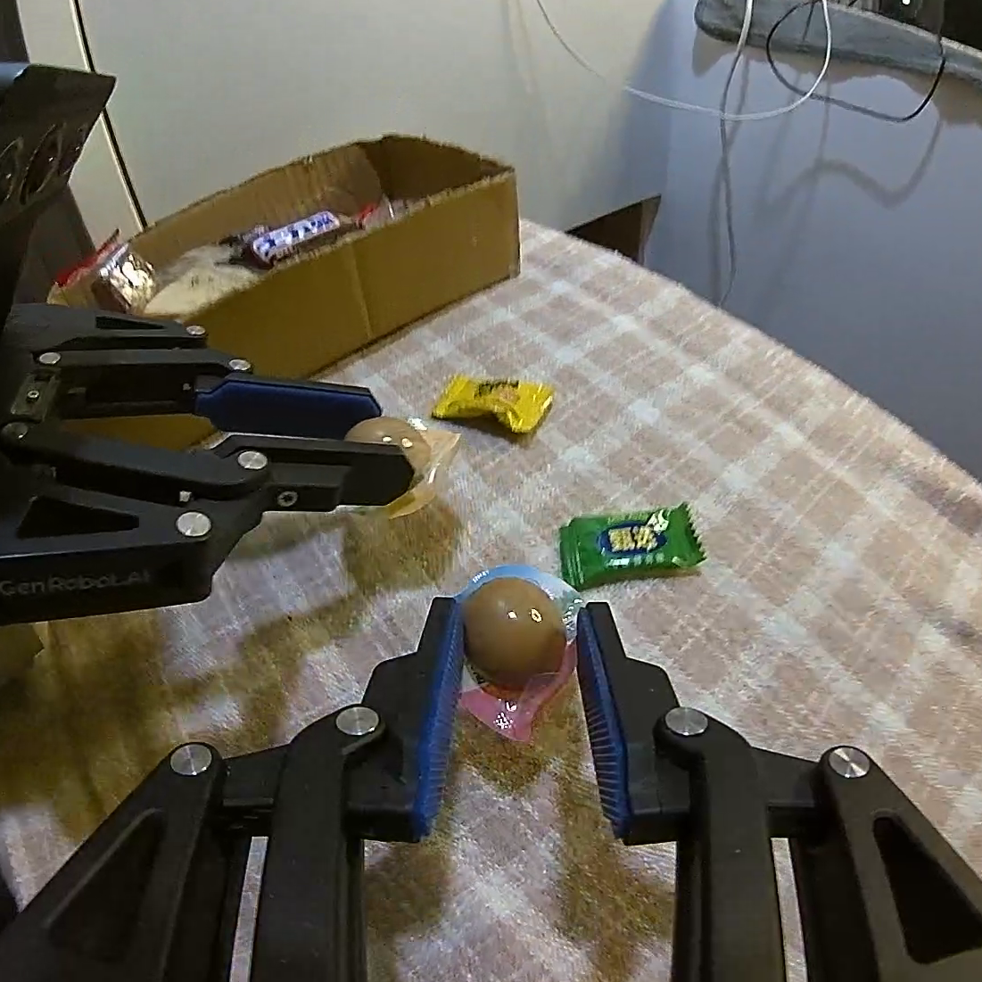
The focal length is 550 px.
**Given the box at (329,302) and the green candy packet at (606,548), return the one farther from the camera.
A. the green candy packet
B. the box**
B. the box

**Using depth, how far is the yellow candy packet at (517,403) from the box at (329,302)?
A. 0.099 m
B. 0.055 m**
A. 0.099 m

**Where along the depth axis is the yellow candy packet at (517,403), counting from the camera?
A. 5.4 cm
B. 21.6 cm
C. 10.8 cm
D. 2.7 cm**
B. 21.6 cm

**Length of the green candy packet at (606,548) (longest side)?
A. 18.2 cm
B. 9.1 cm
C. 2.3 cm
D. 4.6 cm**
D. 4.6 cm

